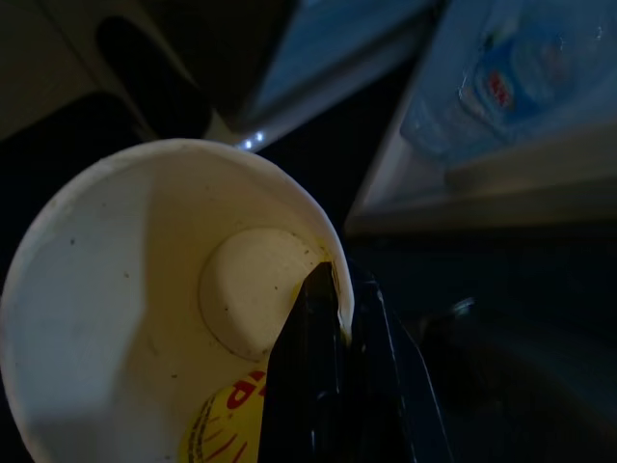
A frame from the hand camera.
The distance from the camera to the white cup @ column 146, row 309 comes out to 5in.
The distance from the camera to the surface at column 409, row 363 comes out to 3in.
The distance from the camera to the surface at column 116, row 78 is 22in.
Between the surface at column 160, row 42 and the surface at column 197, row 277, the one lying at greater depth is the surface at column 160, row 42.
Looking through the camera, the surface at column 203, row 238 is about 5in away.
